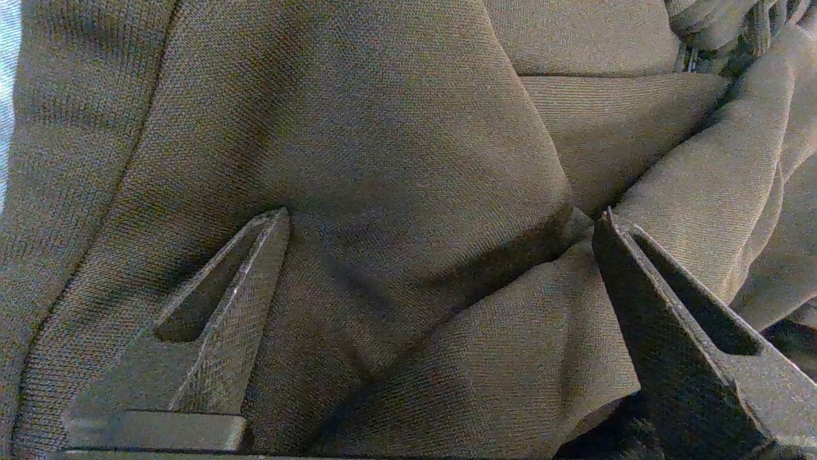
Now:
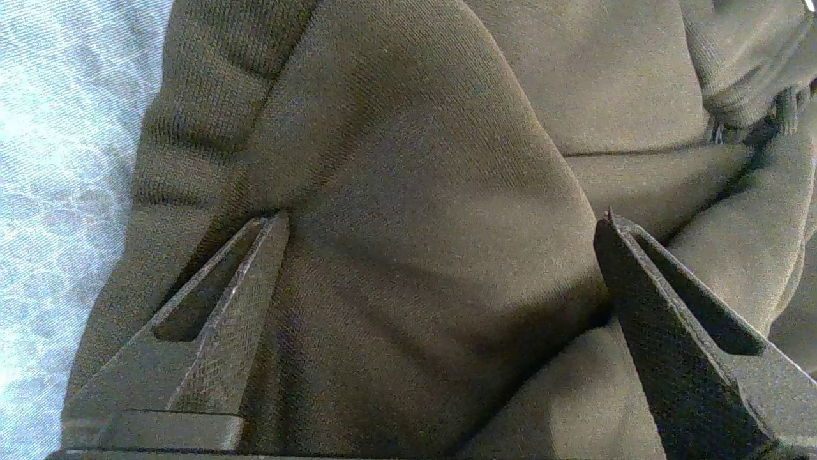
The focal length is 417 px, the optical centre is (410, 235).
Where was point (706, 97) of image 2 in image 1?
[672, 14]
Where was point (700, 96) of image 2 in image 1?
[665, 13]
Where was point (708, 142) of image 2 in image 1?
[678, 67]
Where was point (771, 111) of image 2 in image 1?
[743, 30]
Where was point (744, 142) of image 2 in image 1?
[720, 73]
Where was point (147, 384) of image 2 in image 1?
on the gripper
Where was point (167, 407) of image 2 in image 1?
on the gripper
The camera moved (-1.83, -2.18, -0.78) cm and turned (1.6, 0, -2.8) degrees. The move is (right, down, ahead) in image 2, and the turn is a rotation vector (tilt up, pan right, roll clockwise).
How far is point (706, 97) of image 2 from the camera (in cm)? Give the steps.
Match in image 1: (672, 14)
Lens distortion: small
Without the rotation = (672, 14) rotated by (-1.6, 0, 2.8) degrees = (678, 41)
Shift in y = 41 - 97 = -56 px
Pixels from centre = 41 - 235 = -194 px
Depth = (focal length · move down - pixels from centre · move ahead) / shift = (417 · (-2.18) - (-194) · (-0.78)) / (-56) = (-909.06 - 151.32) / (-56) = -1060.38 / (-56) = 18.9 cm
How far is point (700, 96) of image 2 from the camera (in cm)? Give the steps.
Match in image 1: (665, 13)
Lens distortion: small
Without the rotation = (665, 13) rotated by (-1.6, 0, 2.8) degrees = (672, 40)
Shift in y = 40 - 96 = -56 px
Pixels from centre = 40 - 235 = -195 px
Depth = (focal length · move down - pixels from centre · move ahead) / shift = (417 · (-2.18) - (-195) · (-0.78)) / (-56) = (-909.06 - 152.1) / (-56) = -1061.16 / (-56) = 18.9 cm
